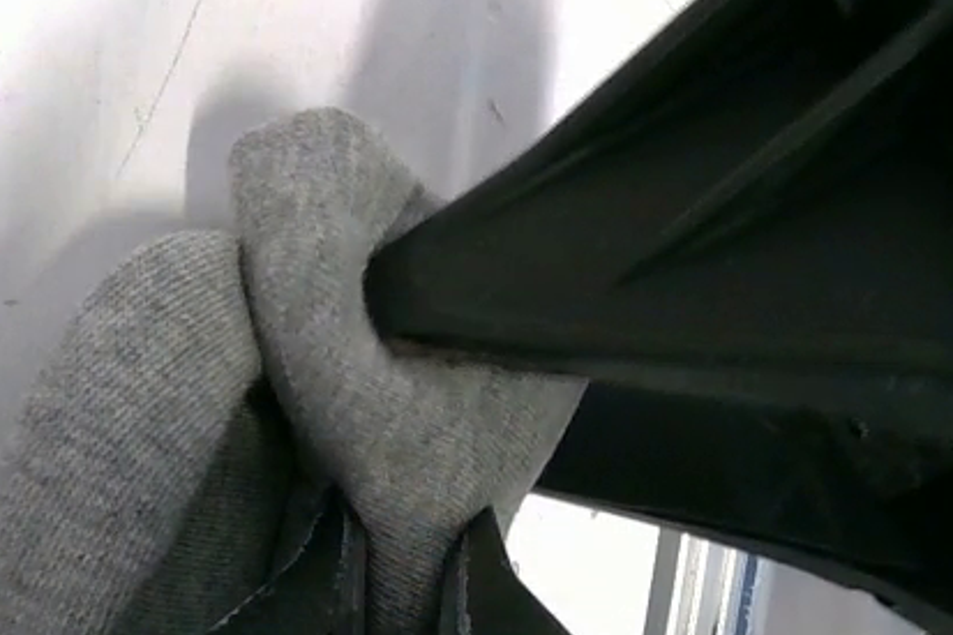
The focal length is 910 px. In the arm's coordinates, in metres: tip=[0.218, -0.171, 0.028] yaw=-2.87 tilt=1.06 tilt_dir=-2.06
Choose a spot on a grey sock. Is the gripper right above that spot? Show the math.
Grey sock: at (430, 442)
Spot straight below the gripper: (321, 486)
Offset right in the image ≈ -0.015 m, ignoring height (the point only appears right of the landing spot because of the viewpoint)
Offset up in the image ≈ 0.017 m
Image right, in the arm's axes = (cos(yaw), sin(yaw)) = (cos(-2.87), sin(-2.87)) = (-0.963, -0.268)
Image up, in the arm's axes = (-sin(yaw), cos(yaw)) = (0.268, -0.963)
Move = offset right * image right + offset up * image up = -0.015 * (-0.963, -0.268) + 0.017 * (0.268, -0.963) = (0.019, -0.012) m
Goal = tip + move = (0.218, -0.171) + (0.019, -0.012) = (0.237, -0.183) m
Length of the move = sqrt(0.019^2 + (-0.012)^2) = 0.022 m
Lined up (within 0.02 m)? 0.022 >= 0.02, so no
